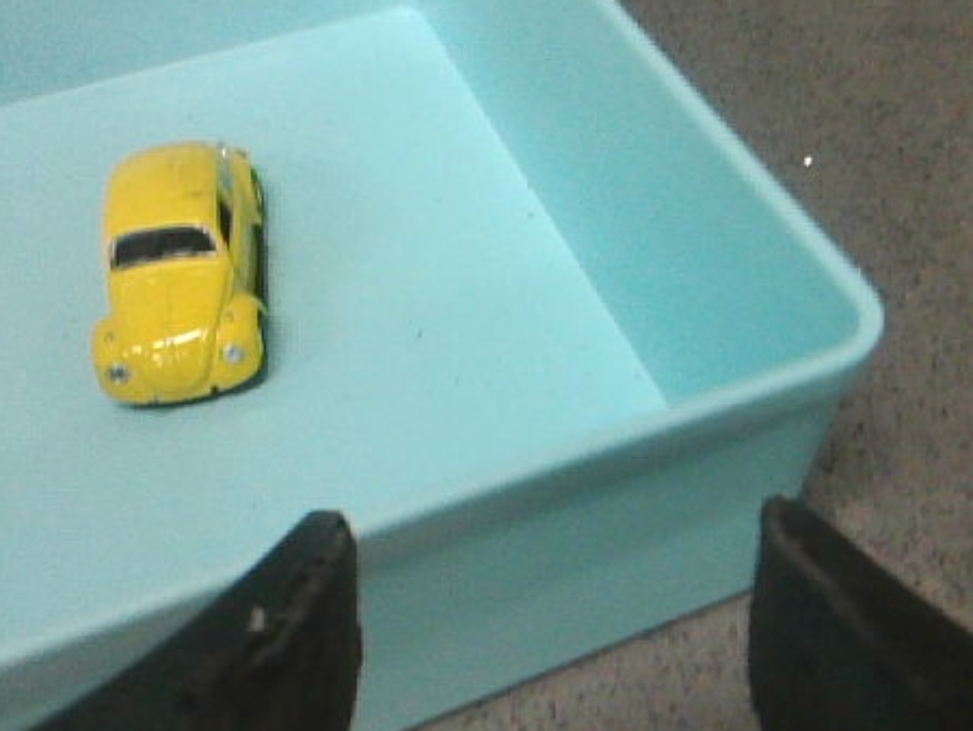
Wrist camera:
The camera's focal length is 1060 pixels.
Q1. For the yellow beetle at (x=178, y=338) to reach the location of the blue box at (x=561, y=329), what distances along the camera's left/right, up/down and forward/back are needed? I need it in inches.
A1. Right: 4.2 inches, then up: 0.1 inches, then forward: 1.0 inches.

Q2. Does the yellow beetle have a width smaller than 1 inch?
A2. No.

